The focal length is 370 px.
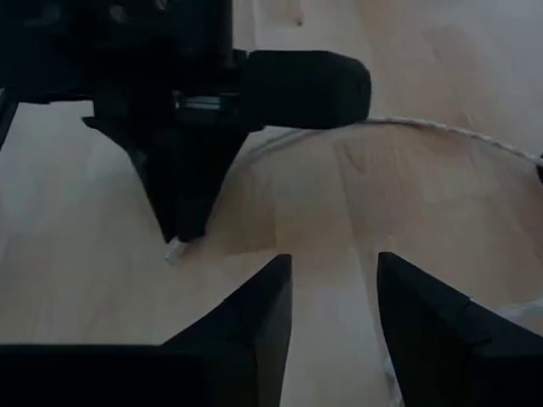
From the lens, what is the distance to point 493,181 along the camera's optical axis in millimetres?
196

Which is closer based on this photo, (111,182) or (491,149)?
(491,149)

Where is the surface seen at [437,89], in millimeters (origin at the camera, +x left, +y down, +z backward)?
(-111, -76, -238)

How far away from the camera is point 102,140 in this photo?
273 mm

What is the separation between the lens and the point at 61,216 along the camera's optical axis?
24.4 cm

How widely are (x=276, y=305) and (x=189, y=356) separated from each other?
0.130ft

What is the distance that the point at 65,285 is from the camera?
0.216 m

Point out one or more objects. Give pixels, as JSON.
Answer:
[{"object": "cable", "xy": [477, 137]}]

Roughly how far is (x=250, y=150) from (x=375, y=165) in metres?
0.080

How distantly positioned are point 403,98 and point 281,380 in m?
0.210

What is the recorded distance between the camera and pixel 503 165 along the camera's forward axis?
0.200 m

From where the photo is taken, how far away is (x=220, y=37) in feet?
0.523

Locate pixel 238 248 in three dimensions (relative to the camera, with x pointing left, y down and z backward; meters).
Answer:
(0.018, 0.025, -0.206)

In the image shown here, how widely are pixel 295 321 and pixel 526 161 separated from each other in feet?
0.519

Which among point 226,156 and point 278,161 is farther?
point 278,161

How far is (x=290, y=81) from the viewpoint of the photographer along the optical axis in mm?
132

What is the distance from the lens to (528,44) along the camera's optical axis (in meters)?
0.243

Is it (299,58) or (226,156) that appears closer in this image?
(299,58)
